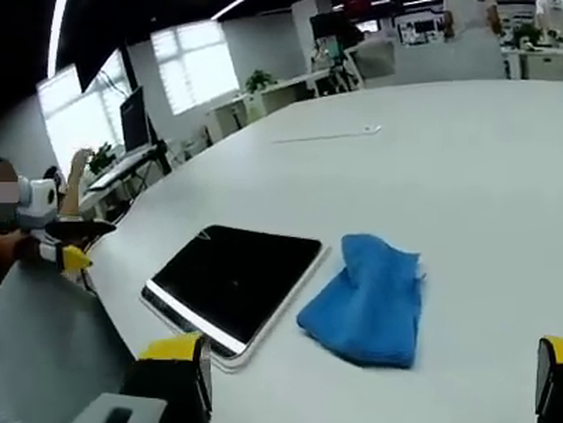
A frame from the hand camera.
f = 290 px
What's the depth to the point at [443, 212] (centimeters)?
Around 27.5 cm.
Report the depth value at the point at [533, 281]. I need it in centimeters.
Around 15.6 cm.
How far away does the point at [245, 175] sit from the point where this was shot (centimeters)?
Around 62.4 cm.
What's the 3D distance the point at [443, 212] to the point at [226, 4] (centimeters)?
Around 608.1 cm.
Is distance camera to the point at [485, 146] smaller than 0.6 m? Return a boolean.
True
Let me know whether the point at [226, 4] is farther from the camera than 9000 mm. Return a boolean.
False
